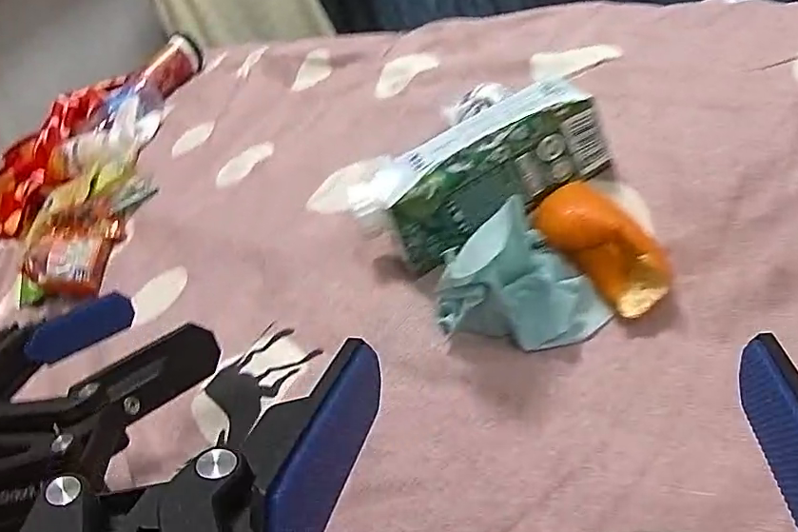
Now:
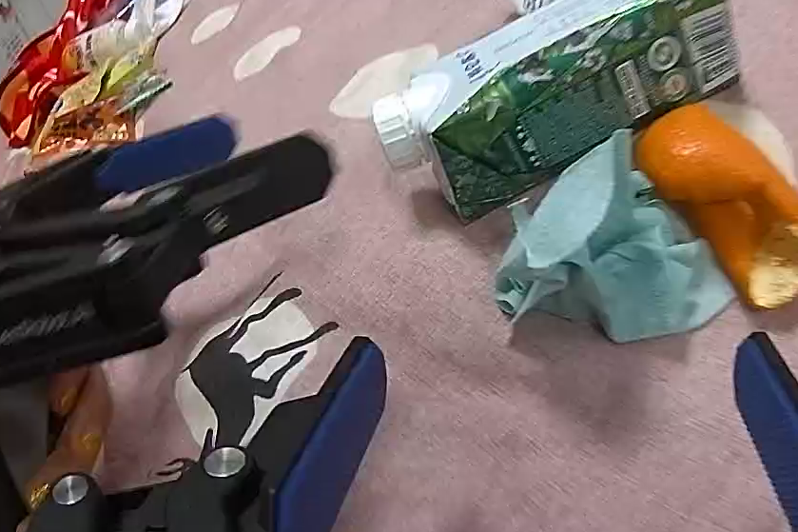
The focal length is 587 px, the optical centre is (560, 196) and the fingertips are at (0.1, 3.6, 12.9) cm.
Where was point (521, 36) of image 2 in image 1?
[450, 141]
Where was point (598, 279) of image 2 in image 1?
[506, 299]
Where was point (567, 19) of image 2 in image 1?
[480, 127]
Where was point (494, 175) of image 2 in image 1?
[434, 238]
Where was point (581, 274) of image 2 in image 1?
[493, 293]
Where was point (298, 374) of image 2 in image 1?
[293, 382]
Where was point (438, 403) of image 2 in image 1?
[398, 395]
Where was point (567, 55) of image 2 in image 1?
[481, 152]
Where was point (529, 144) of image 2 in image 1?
[458, 215]
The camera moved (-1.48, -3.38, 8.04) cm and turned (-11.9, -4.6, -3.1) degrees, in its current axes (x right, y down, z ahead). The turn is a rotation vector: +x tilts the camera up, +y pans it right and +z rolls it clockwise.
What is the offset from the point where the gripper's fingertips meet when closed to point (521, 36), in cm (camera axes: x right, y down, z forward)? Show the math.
Same point in image 1: (450, 141)
Lens distortion: too large to triangulate
Depth ~ 20.1 cm
Right of the camera = (x - centre x) * depth / focal length = (521 - 560) * 20.1 / 587 = -1.3 cm
Down from the camera = (y - centre y) * depth / focal length = (36 - 196) * 20.1 / 587 = -5.5 cm
From the fingertips = (right, down, depth) - fingertips = (-1.3, -5.5, 20.1) - (0.1, 3.6, 12.9) = (-1.4, -9.1, 7.2) cm
Between the fingers? no
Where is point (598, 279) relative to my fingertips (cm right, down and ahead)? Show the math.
Same point in image 1: (506, 299)
Lens distortion: small
With the camera's turn undone = (506, 299) rotated by (11.9, 4.6, 3.1) degrees = (552, 174)
Shift in y = 174 - 279 = -105 px
Pixels from centre = 174 - 196 = -22 px
Depth = (focal length * move down - pixels from centre * move ahead) / shift = (587 * (-3.38) - (-22) * 8.04) / (-105) = (-1984.06 - (-176.88)) / (-105) = -1807.18 / (-105) = 17.2 cm
Right of the camera = (x - centre x) * depth / focal length = (598 - 560) * 17.2 / 587 = 1.1 cm
Down from the camera = (y - centre y) * depth / focal length = (279 - 196) * 17.2 / 587 = 2.4 cm
From the fingertips = (right, down, depth) - fingertips = (1.1, 2.4, 17.2) - (0.1, 3.6, 12.9) = (1.0, -1.2, 4.3) cm
Between the fingers? no
